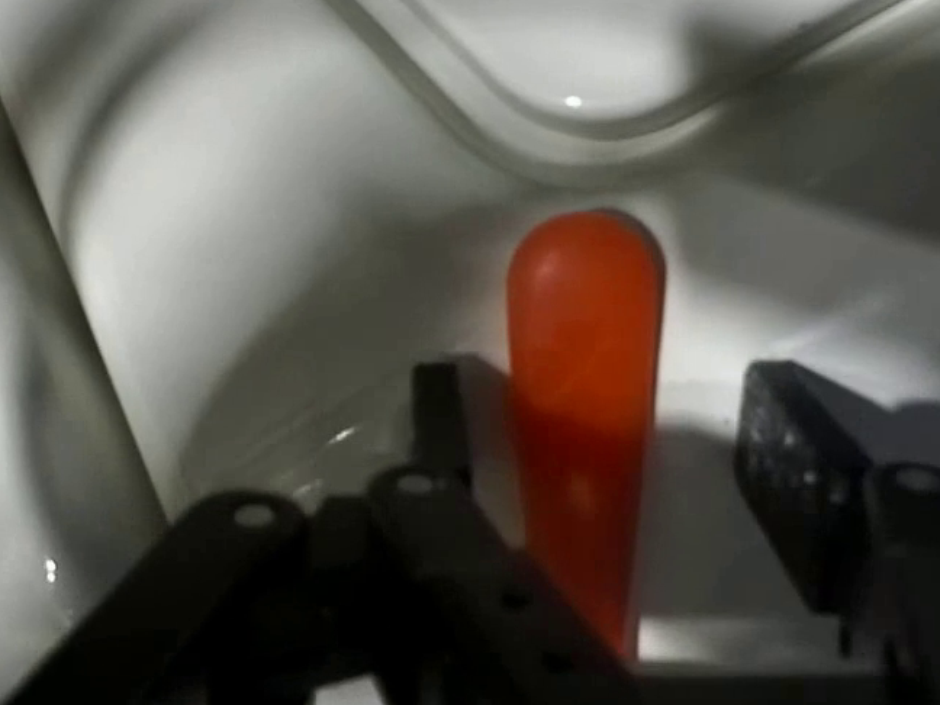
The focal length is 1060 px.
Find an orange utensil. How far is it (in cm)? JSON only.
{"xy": [586, 280], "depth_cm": 15.6}
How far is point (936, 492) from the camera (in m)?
0.123
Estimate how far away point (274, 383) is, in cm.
18.0
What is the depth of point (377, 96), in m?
0.179
